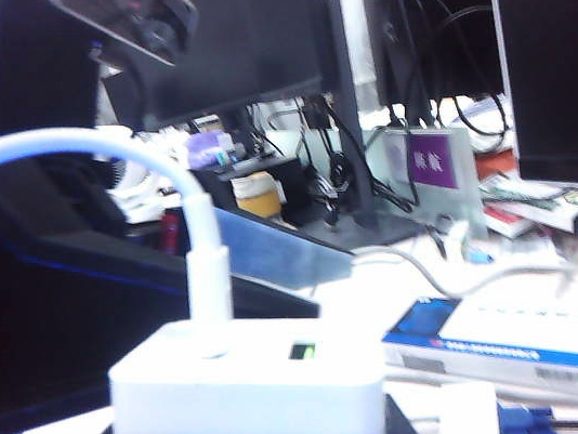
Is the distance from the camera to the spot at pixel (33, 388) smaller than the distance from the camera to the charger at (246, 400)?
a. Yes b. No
b.
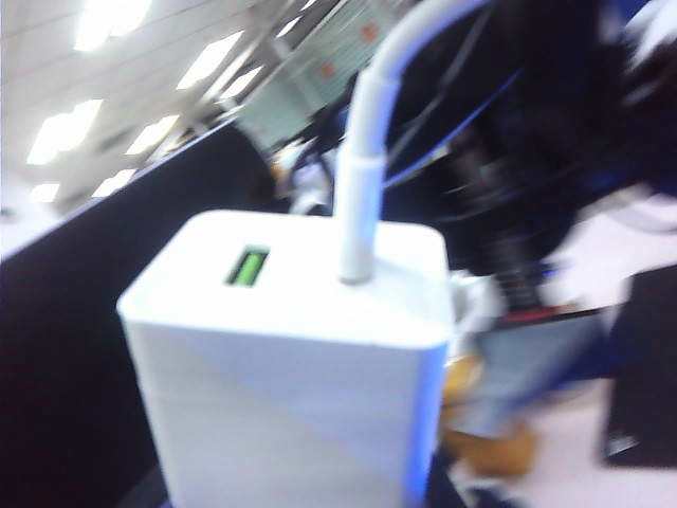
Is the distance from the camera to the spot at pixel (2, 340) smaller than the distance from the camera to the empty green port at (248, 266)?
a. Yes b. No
b.
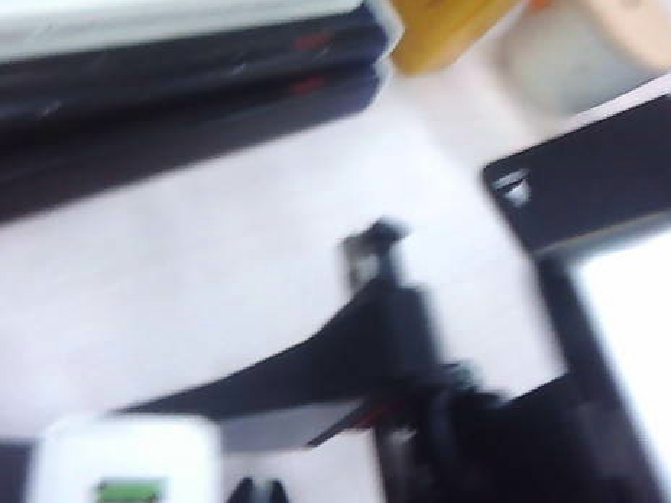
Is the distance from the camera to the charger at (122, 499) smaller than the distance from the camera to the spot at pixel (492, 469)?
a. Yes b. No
a.
